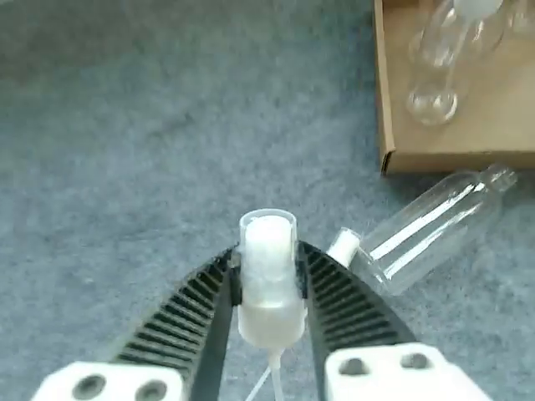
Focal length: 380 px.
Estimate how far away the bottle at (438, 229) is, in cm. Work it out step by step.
Real span ≈ 4.6 cm
Edges: (416, 198), (456, 253)
Span in the image = √((456 − 416)² + (253 − 198)²) = 68 px
Depth = focal length × real span ÷ span in the image = 380 × 4.6 ÷ 68 = 25.7 cm
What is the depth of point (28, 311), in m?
0.318
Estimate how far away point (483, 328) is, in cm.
24.8
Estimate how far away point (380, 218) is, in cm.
28.0
